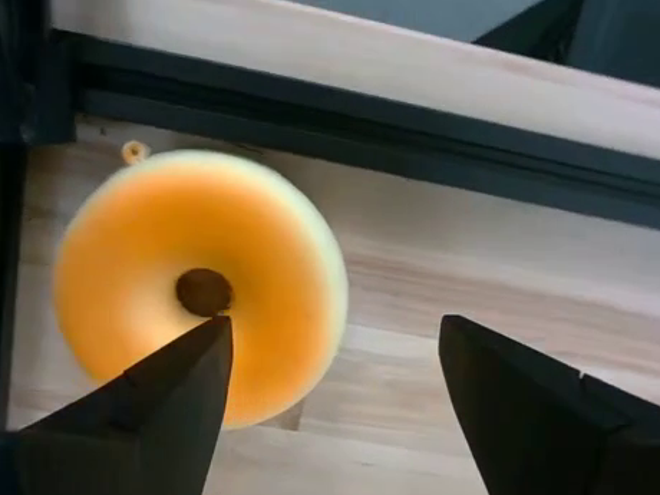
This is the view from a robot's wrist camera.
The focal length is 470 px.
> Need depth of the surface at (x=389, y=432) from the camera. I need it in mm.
About 168mm from the camera.
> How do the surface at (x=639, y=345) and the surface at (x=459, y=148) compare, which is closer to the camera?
Closer: the surface at (x=459, y=148)
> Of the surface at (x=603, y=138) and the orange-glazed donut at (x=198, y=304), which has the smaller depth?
The orange-glazed donut at (x=198, y=304), it seems.
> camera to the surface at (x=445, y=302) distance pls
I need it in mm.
It's roughly 159mm from the lens.
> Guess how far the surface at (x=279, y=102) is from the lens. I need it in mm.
Roughly 123mm from the viewpoint.
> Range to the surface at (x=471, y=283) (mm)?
Estimated at 158mm.
